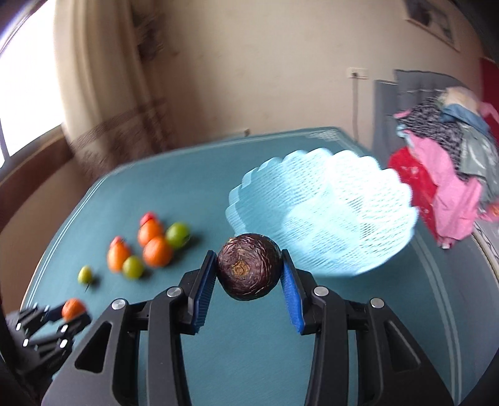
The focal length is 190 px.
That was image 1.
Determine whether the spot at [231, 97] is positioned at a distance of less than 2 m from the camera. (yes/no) Yes
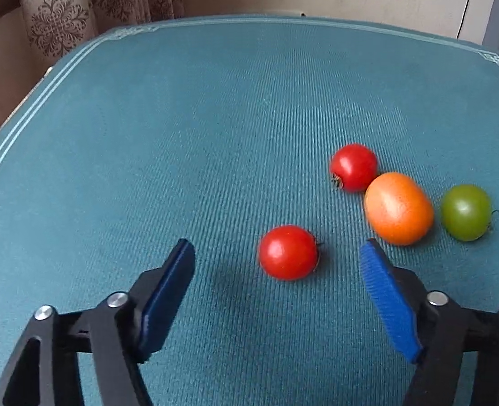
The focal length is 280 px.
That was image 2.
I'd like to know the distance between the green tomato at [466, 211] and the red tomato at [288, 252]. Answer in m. Roughly 0.103 m
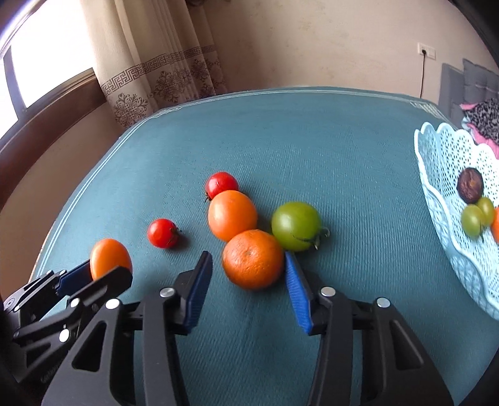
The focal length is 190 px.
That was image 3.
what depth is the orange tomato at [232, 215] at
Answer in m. Roughly 0.134 m
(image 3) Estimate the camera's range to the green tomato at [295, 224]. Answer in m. Roughly 0.118 m
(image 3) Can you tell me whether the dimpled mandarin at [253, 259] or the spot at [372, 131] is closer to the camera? The dimpled mandarin at [253, 259]
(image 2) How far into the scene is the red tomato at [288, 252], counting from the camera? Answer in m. Roughly 0.122 m
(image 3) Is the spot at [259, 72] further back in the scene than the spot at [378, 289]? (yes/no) Yes
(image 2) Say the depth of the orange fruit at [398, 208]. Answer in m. Roughly 0.125 m
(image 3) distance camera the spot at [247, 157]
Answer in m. Roughly 0.218 m
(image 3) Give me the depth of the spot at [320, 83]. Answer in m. Roughly 1.057 m
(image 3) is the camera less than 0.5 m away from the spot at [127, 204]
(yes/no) Yes
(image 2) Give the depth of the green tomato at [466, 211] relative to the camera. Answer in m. Roughly 0.121 m
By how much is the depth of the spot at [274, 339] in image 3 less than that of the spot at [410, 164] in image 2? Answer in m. 0.076 m
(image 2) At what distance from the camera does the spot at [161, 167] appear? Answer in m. Roughly 0.178 m
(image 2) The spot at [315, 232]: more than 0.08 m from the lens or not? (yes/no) Yes
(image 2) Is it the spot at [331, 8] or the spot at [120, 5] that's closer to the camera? The spot at [120, 5]
